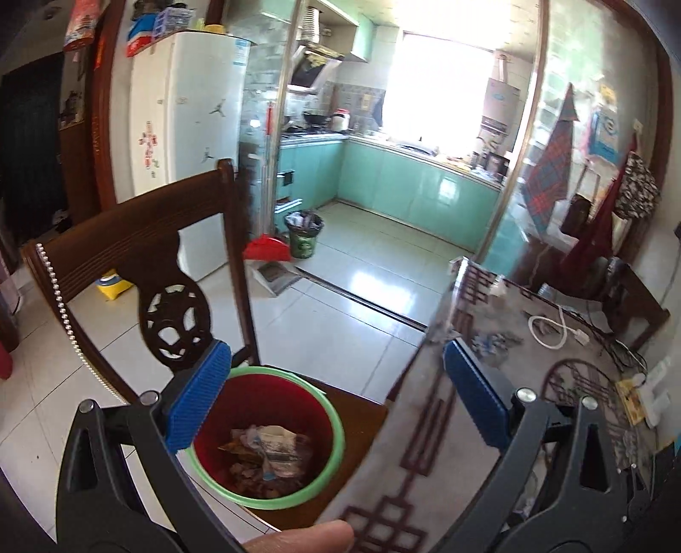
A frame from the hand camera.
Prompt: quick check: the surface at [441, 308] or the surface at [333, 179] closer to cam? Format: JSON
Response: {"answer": "surface at [441, 308]"}

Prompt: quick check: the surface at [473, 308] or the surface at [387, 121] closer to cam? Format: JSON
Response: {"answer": "surface at [473, 308]"}

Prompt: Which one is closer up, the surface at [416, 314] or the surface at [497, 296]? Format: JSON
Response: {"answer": "surface at [497, 296]"}

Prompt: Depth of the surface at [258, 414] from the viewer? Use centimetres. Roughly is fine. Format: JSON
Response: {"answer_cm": 46}

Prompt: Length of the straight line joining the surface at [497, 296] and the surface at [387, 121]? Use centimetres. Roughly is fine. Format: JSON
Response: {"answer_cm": 283}

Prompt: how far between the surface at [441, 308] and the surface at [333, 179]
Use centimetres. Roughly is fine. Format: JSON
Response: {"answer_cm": 242}

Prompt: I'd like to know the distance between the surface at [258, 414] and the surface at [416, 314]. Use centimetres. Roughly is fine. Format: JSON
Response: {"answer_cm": 135}

